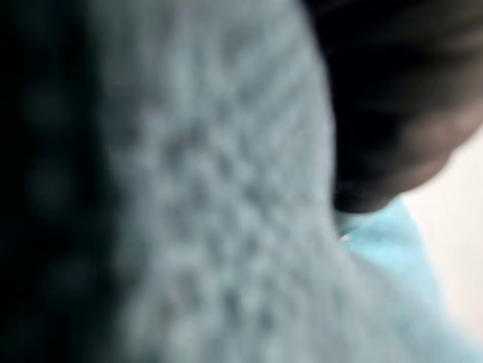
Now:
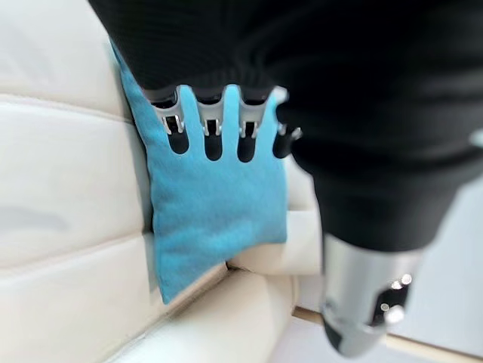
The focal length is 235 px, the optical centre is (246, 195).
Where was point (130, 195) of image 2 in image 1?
out of view
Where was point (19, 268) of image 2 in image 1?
out of view
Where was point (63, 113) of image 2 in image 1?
out of view
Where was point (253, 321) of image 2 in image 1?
out of view
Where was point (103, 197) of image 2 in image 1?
out of view
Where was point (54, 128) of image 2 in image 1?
out of view
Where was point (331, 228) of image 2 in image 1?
on the gripper
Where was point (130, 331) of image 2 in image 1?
out of view
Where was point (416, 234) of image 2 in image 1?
on the gripper
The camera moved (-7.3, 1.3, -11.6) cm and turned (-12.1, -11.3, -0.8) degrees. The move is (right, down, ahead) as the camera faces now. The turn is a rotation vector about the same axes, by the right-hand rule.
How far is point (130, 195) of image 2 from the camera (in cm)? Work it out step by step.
Same point in image 1: out of view, so can't triangulate
Depth ≈ 38.2 cm
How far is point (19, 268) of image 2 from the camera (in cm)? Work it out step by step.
Same point in image 1: out of view, so can't triangulate
Depth ≈ 27.1 cm
